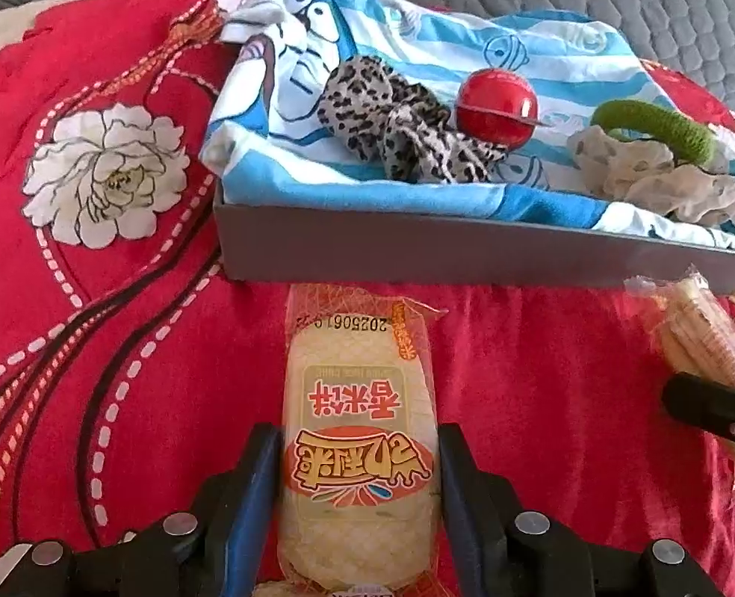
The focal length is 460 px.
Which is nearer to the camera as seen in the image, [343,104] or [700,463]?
[700,463]

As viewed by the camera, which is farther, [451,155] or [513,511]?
[451,155]

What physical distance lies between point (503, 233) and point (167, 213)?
144mm

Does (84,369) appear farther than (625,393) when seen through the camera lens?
No

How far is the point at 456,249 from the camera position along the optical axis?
6.82 inches

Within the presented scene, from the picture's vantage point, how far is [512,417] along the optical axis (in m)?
0.156

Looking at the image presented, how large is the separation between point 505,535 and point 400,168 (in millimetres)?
163

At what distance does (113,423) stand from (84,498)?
0.027 m

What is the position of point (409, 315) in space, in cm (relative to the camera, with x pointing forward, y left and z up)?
(13.4, -1.2, -0.5)

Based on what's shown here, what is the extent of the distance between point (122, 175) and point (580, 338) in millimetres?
221

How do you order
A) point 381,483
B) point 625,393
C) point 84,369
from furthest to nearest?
point 625,393
point 84,369
point 381,483

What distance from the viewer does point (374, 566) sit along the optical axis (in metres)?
0.090

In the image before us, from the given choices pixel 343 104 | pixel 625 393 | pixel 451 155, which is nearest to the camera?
pixel 625 393

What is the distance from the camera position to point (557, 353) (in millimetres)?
175

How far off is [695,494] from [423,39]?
32.7cm

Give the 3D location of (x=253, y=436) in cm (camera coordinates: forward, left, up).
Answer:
(10.6, 2.8, -3.3)

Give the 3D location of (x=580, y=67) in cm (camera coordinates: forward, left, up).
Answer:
(30.5, -16.8, 18.4)

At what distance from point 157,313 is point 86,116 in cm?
12.8

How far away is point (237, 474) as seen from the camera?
9.1 cm

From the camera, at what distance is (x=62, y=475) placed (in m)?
0.111

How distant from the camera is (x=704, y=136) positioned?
19.4cm

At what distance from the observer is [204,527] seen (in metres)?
0.075

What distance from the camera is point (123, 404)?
0.438ft
